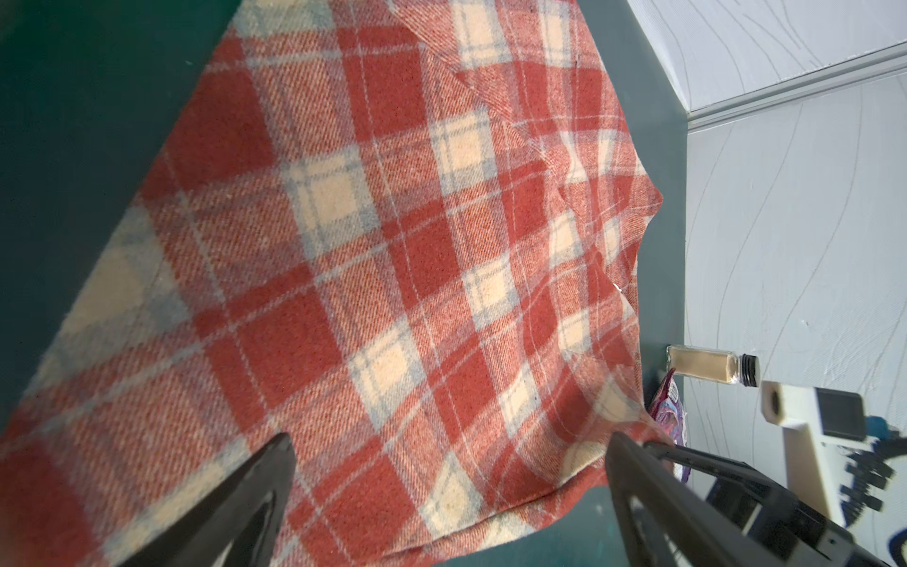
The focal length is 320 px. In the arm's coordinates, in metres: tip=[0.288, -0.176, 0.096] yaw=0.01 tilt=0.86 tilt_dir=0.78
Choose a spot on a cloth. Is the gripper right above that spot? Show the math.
Cloth: at (363, 278)
Where the gripper would land: (339, 400)
Error right in the picture ≈ 0.010 m
Error up in the picture ≈ 0.057 m
Picture right, in the arm's axes = (cos(yaw), sin(yaw)) = (cos(0.01), sin(0.01)) = (1.000, 0.010)
Picture up, in the arm's axes = (-sin(yaw), cos(yaw)) = (-0.010, 1.000)
Move = error right × picture right + error up × picture up = 0.010 × (1.000, 0.010) + 0.057 × (-0.010, 1.000) = (0.009, 0.057) m
Target = tip + move = (0.288, -0.176) + (0.009, 0.057) = (0.297, -0.119) m
Distance to move = √(0.009² + 0.057²) = 0.058 m
Lined up (within 0.02 m)? 0.058 ≥ 0.02, so no
